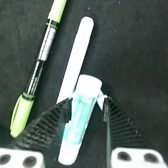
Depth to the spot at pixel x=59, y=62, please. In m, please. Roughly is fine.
0.15 m
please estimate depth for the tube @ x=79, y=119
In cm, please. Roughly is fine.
13 cm
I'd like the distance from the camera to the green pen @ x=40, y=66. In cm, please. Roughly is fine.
15 cm
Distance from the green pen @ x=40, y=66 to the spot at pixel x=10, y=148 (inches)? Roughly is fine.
3 in
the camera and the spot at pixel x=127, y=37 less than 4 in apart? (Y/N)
N
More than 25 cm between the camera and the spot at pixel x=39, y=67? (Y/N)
N
